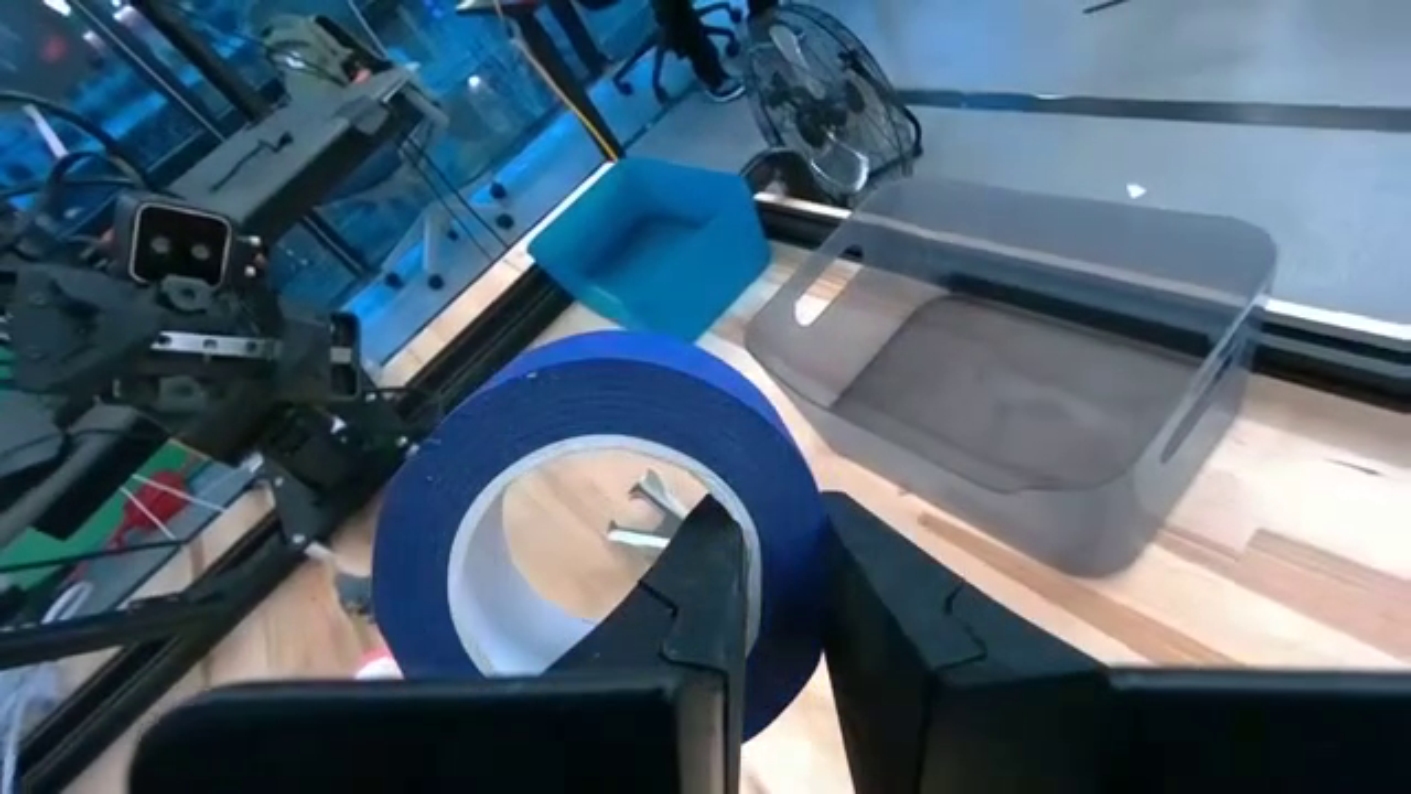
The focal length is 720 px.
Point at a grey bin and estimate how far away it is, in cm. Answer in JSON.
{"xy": [1002, 340], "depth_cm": 39.5}
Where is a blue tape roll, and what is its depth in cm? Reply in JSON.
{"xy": [614, 389], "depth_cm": 9.4}
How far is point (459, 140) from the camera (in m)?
3.367
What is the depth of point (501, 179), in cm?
350.5
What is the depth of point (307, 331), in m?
0.425
